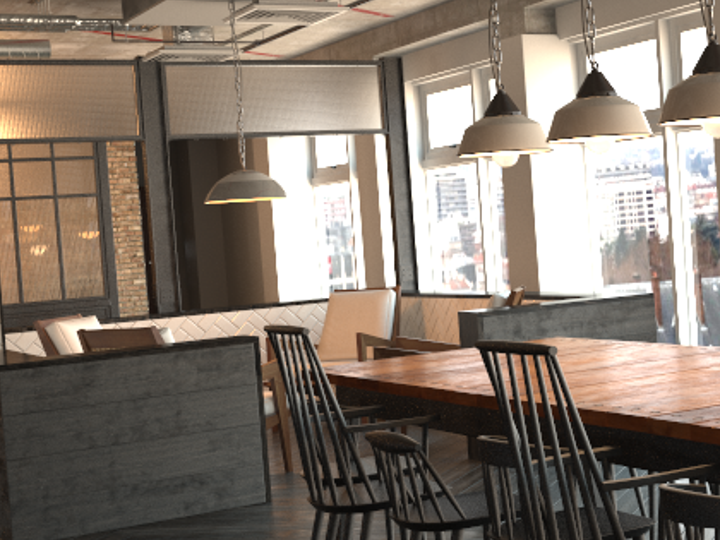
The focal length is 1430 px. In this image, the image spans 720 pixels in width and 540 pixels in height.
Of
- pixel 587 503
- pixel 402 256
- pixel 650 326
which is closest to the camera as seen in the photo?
pixel 587 503

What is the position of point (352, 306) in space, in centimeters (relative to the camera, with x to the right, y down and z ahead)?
(-2, 26, 1050)

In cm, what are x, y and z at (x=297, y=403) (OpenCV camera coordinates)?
(-17, 42, 465)

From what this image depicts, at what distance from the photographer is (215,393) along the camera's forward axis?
7309 millimetres

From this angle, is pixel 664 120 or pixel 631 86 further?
pixel 631 86

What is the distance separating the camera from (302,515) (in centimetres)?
696

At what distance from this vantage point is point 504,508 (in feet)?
12.3

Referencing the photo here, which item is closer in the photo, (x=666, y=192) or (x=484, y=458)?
(x=484, y=458)

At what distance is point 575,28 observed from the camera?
1034cm

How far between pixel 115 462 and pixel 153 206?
461 centimetres

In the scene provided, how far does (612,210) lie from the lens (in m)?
10.4

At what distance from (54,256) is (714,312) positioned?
5.57m

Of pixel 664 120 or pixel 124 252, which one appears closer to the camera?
pixel 664 120

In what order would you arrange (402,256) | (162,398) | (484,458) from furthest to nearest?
(402,256) → (162,398) → (484,458)

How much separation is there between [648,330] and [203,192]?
10665mm

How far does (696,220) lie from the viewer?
9.41 metres

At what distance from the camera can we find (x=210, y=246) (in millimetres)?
18293

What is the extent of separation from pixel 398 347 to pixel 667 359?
4.39 metres

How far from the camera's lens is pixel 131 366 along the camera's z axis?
23.5 ft

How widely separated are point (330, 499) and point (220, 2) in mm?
5681

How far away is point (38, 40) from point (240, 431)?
5571mm

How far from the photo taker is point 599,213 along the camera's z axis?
10562mm

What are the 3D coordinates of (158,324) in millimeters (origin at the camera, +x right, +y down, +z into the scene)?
(-1350, 386, 10753)
